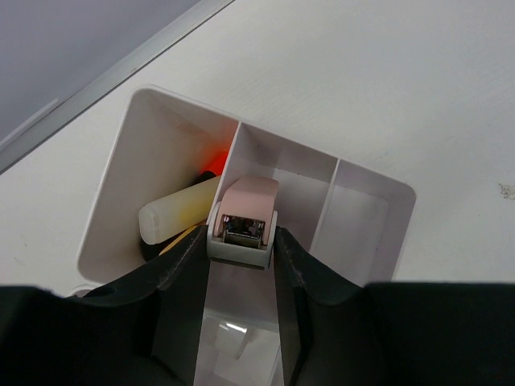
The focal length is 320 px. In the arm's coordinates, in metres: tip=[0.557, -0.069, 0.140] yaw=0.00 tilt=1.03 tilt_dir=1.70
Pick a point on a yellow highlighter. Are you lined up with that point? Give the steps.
Yellow highlighter: pixel (181, 211)
Going straight down, the gripper lands at: (242, 233)
Error right in the picture ~ -0.037 m
Error up in the picture ~ 0.013 m
Picture right, in the arm's axes = (cos(yaw), sin(yaw)) = (cos(0.00), sin(0.00)) = (1.000, 0.000)
Picture up, in the arm's axes = (-sin(yaw), cos(yaw)) = (0.000, 1.000)
Move = error right * picture right + error up * picture up = -0.037 * (1.000, 0.000) + 0.013 * (0.000, 1.000) = (-0.037, 0.013) m
Goal = tip + move = (0.557, -0.069) + (-0.037, 0.013) = (0.520, -0.056) m
Length of the move = sqrt((-0.037)**2 + 0.013**2) = 0.039 m
Lined up (within 0.02 m)? 0.039 >= 0.02, so no
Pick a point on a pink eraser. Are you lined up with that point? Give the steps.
Pink eraser: pixel (243, 211)
Going straight down, the gripper lands at: (242, 233)
Error right in the picture ~ 0.004 m
Error up in the picture ~ 0.010 m
Picture right, in the arm's axes = (cos(yaw), sin(yaw)) = (cos(0.00), sin(0.00)) = (1.000, 0.000)
Picture up, in the arm's axes = (-sin(yaw), cos(yaw)) = (0.000, 1.000)
Move = error right * picture right + error up * picture up = 0.004 * (1.000, 0.000) + 0.010 * (0.000, 1.000) = (0.004, 0.010) m
Goal = tip + move = (0.557, -0.069) + (0.004, 0.010) = (0.561, -0.059) m
Length of the move = sqrt(0.004**2 + 0.010**2) = 0.011 m
Lined up (within 0.02 m)? 0.011 < 0.02, so yes
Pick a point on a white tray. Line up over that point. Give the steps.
White tray: pixel (369, 211)
Going straight down, the gripper lands at: (242, 233)
Error right in the picture ~ 0.073 m
Error up in the picture ~ 0.019 m
Picture right, in the arm's axes = (cos(yaw), sin(yaw)) = (cos(0.00), sin(0.00)) = (1.000, 0.000)
Picture up, in the arm's axes = (-sin(yaw), cos(yaw)) = (0.000, 1.000)
Move = error right * picture right + error up * picture up = 0.073 * (1.000, 0.000) + 0.019 * (0.000, 1.000) = (0.073, 0.019) m
Goal = tip + move = (0.557, -0.069) + (0.073, 0.019) = (0.630, -0.050) m
Length of the move = sqrt(0.073**2 + 0.019**2) = 0.075 m
Lined up before moving (within 0.02 m)? 0.075 >= 0.02, so no
